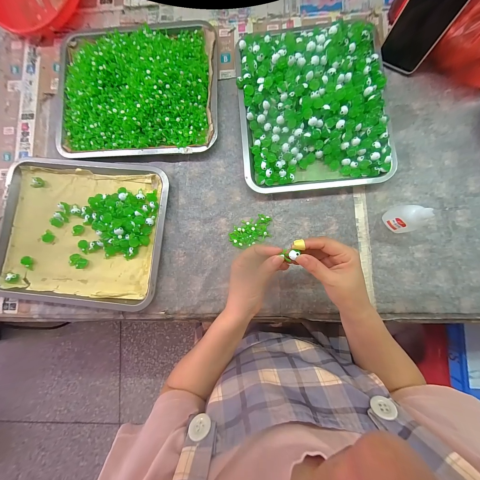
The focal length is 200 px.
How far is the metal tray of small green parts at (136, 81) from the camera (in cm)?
37.4
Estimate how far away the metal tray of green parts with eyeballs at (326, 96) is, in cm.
35.4
